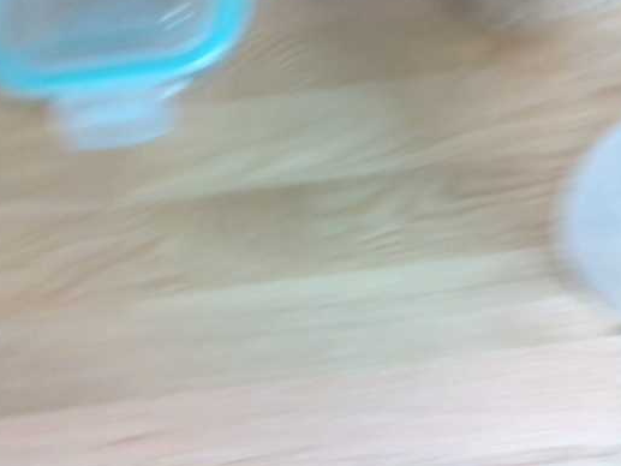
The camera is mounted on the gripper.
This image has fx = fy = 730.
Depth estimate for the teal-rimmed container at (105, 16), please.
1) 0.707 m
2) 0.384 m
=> 2
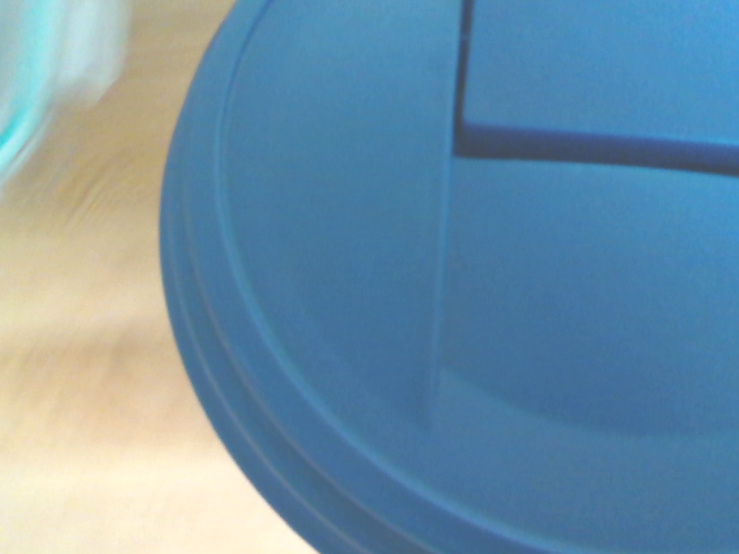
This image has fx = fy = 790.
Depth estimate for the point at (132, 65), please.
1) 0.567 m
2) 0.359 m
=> 2
